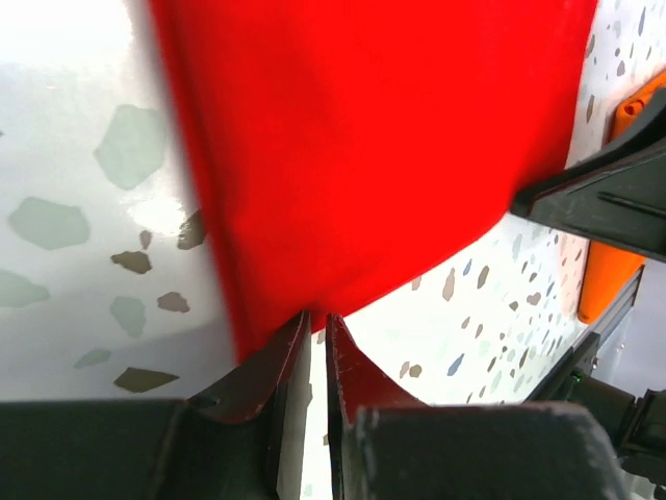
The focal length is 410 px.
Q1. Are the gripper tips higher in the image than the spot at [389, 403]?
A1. Yes.

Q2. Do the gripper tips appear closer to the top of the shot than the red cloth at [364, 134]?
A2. No.

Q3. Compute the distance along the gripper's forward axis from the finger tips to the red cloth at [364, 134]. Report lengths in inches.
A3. Still 1.9 in.

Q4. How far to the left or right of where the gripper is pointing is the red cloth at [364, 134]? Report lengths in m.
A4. It's 0.018 m to the right.

